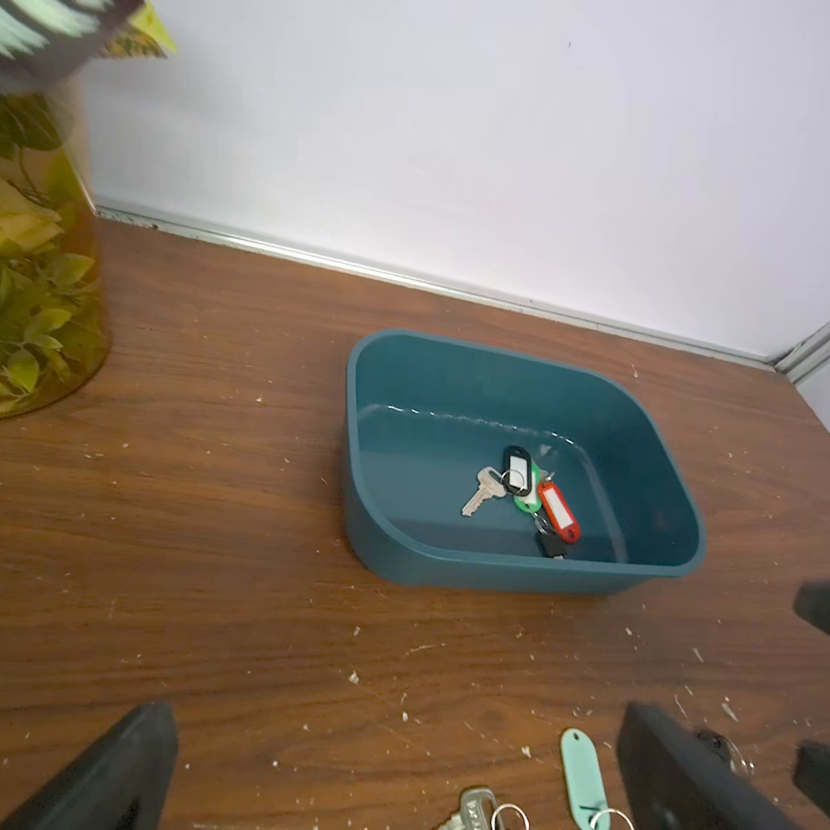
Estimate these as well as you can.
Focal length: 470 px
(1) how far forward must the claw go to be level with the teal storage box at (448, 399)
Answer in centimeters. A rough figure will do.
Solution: approximately 29 centimeters
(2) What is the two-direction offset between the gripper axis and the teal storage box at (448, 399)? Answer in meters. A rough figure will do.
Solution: right 0.05 meters, down 0.05 meters
